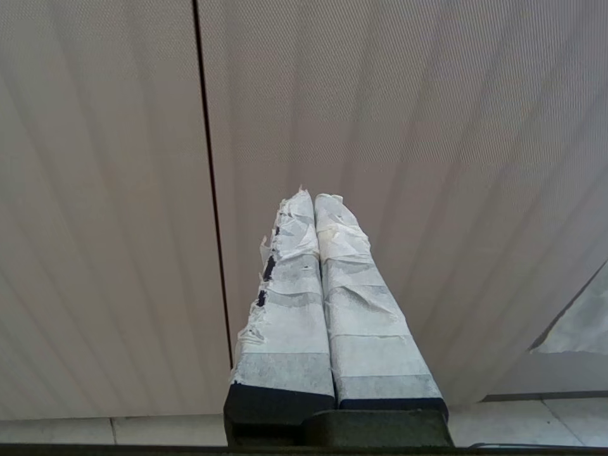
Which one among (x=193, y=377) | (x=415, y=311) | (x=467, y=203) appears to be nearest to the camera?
(x=467, y=203)

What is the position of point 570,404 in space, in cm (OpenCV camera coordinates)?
(48.9, 32.5, 78.1)

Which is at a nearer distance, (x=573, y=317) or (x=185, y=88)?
(x=185, y=88)

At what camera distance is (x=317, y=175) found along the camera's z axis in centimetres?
33.8

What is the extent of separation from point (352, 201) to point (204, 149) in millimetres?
133

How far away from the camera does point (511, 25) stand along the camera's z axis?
0.886ft

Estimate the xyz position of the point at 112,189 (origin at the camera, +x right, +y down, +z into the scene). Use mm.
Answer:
(-157, -31, 328)

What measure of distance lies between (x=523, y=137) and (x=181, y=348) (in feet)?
1.41

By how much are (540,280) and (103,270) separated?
463 millimetres

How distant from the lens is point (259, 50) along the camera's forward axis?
265 mm

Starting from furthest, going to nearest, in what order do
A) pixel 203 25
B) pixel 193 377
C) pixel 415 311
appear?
pixel 193 377
pixel 415 311
pixel 203 25

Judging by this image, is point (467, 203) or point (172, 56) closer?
point (172, 56)

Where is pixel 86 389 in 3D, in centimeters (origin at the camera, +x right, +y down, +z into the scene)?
(-31.4, 23.3, 57.2)

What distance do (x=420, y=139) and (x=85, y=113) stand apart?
0.808ft

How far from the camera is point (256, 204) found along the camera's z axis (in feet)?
1.16

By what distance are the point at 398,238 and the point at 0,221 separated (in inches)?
14.11

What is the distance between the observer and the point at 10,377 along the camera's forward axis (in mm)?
532

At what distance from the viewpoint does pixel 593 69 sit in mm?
297

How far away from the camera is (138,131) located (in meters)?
0.29

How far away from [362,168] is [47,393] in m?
0.56

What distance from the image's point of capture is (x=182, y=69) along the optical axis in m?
0.27

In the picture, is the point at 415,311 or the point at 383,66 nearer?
the point at 383,66

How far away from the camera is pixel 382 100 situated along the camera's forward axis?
0.30 meters
